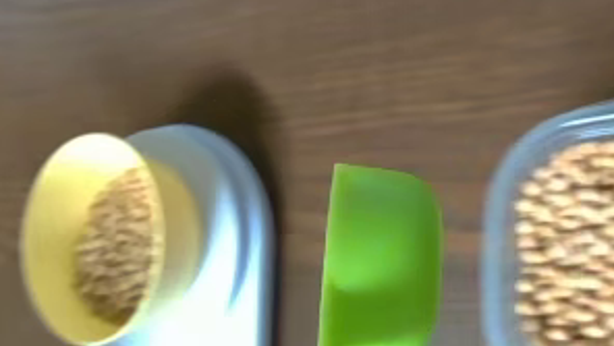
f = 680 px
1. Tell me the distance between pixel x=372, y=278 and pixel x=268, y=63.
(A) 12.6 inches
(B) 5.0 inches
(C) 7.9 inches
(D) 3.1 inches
(A)
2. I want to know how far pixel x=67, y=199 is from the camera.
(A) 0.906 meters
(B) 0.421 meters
(B)
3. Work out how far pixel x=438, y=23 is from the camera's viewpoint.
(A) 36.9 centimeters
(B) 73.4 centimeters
(A)
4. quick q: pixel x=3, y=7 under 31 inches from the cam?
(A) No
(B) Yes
(B)
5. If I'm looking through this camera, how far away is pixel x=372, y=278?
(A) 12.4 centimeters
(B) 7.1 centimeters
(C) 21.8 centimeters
(A)
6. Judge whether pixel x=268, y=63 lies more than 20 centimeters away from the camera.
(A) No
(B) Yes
(B)
